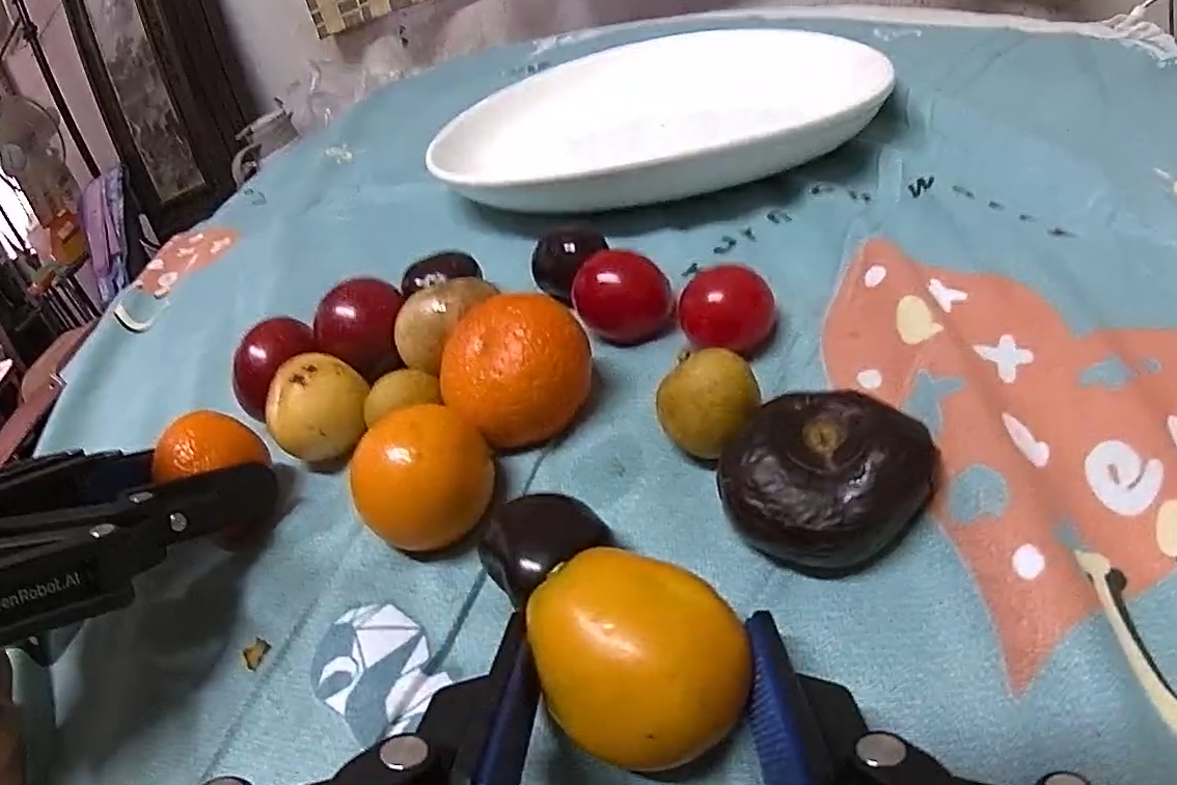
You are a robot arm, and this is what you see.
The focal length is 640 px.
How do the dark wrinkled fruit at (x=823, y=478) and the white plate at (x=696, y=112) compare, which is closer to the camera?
dark wrinkled fruit
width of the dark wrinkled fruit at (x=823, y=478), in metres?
0.043
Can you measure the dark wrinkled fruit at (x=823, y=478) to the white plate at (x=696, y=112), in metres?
0.293
